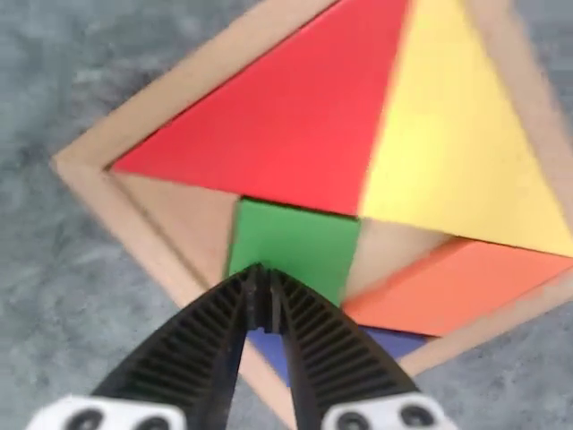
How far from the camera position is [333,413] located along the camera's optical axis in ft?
0.244

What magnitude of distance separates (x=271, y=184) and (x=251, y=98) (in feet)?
0.083

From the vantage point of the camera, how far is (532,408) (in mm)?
159

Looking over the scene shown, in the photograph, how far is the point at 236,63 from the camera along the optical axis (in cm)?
11.0

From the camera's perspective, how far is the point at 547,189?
0.122 metres

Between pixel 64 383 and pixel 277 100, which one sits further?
pixel 64 383

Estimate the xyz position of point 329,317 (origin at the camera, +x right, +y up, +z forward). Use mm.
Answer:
(12, -28, 104)

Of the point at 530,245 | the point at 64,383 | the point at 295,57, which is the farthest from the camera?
the point at 64,383

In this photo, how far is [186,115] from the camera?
11.3 centimetres

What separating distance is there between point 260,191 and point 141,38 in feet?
0.176

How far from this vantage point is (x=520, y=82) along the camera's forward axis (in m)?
0.112

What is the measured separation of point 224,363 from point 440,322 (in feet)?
0.270

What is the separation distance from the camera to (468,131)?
11.5 centimetres

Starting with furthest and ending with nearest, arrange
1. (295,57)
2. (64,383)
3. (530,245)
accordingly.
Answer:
(64,383), (530,245), (295,57)

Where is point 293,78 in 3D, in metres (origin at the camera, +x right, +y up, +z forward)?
(0.003, 0.035, 0.110)

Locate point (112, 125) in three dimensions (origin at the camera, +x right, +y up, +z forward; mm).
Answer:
(-48, 24, 116)

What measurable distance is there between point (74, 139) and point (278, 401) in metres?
0.114

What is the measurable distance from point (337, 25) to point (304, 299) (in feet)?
0.236

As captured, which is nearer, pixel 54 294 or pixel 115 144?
pixel 115 144

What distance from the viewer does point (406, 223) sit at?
12.7 cm

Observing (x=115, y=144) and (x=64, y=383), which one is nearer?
(x=115, y=144)

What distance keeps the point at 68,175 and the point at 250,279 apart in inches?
2.47

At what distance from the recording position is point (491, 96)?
0.112 metres
